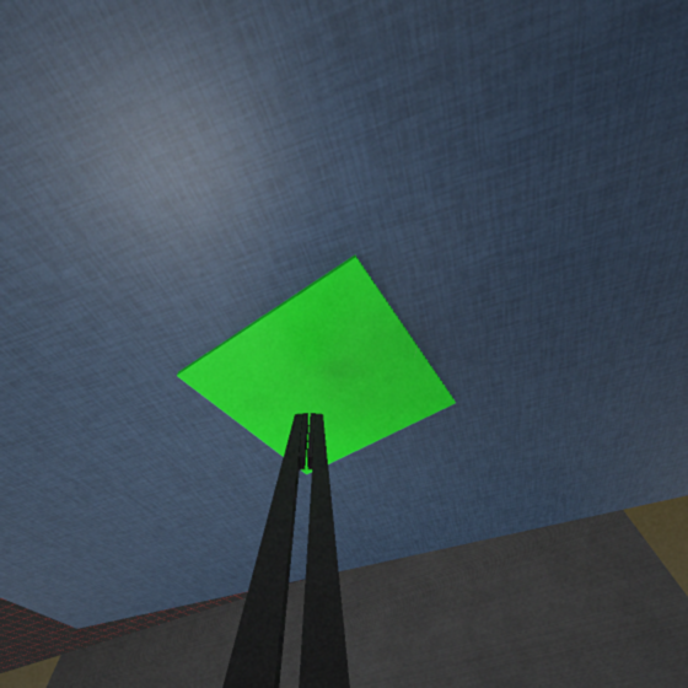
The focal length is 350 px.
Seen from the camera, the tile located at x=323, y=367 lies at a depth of 17.3 centimetres.
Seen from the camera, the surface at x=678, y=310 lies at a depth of 17.2 centimetres.
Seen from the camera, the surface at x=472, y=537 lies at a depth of 29.5 centimetres.
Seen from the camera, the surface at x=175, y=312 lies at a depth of 15.3 centimetres.
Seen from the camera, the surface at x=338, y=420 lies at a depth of 19.6 centimetres.
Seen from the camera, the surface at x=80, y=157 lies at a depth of 11.7 centimetres.
